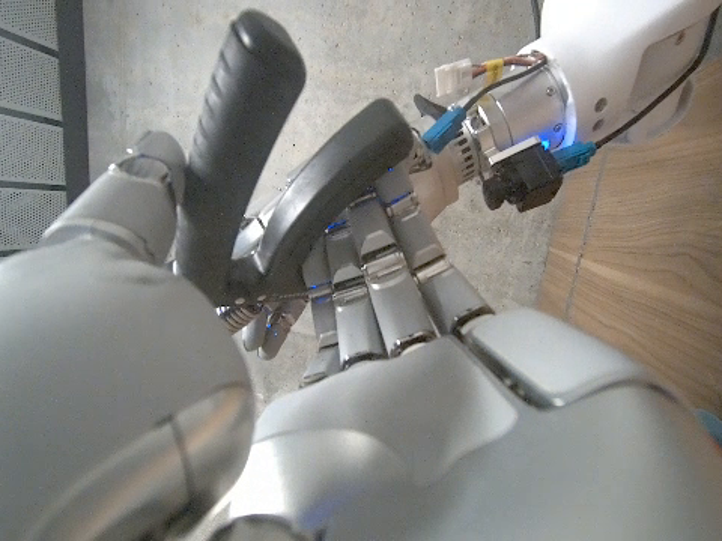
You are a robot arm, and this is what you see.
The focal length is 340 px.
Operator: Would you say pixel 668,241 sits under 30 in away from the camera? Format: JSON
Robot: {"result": true}
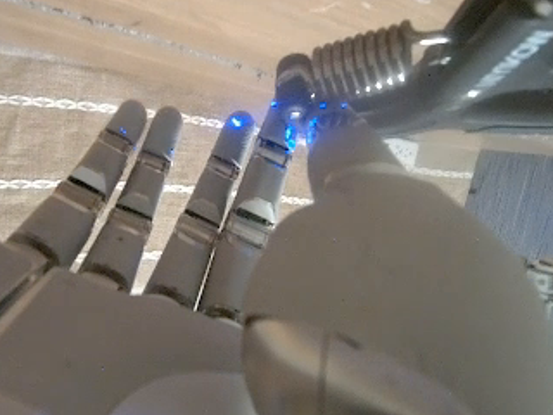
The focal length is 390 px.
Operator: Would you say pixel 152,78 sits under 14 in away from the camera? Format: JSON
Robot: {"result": false}
